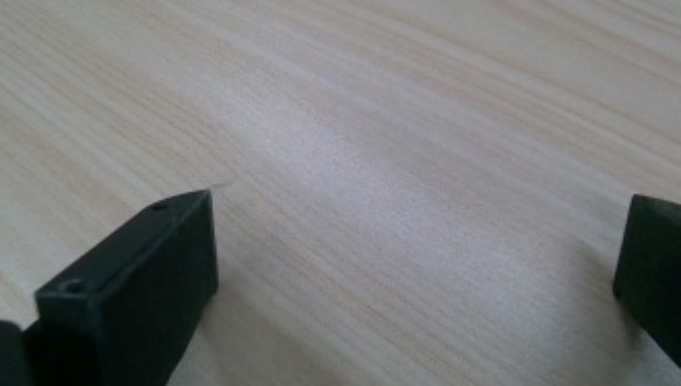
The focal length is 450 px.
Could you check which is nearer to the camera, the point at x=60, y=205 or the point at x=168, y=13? The point at x=60, y=205.
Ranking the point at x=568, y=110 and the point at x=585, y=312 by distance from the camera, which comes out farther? The point at x=568, y=110.
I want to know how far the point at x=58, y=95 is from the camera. 13.0 centimeters.
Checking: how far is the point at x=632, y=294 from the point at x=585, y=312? 1.3 centimeters.
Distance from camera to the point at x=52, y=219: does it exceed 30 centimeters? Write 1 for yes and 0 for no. 0
